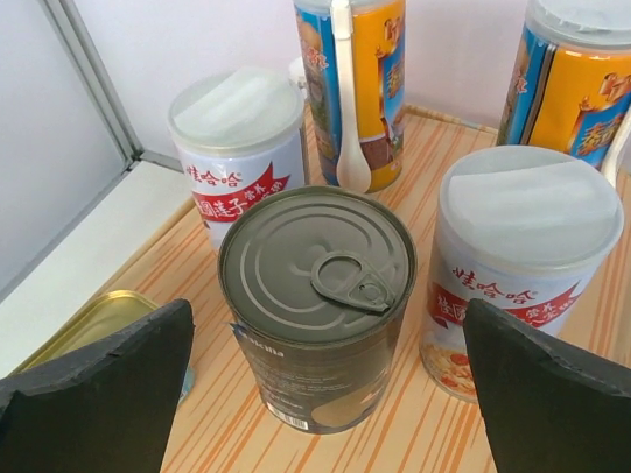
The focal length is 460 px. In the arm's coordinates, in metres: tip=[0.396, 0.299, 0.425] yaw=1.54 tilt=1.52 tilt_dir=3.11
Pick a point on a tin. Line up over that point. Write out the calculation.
Tin: pixel (318, 261)
Where the gripper would land: (329, 321)
Gap right in the image ≈ -0.004 m
Gap up in the image ≈ 0.026 m
Image right, in the arm's axes = (cos(yaw), sin(yaw)) = (cos(1.54), sin(1.54)) = (0.031, 1.000)
Image up, in the arm's axes = (-sin(yaw), cos(yaw)) = (-1.000, 0.031)
Move = gap right × image right + gap up × image up = -0.004 × (0.031, 1.000) + 0.026 × (-1.000, 0.031) = (-0.026, -0.003) m
Target = tip + move = (0.396, 0.299) + (-0.026, -0.003) = (0.370, 0.296) m
Length of the move = √((-0.026)² + (-0.003)²) = 0.026 m
Already lined up (within 0.02 m)? 0.026 ≥ 0.02, so no
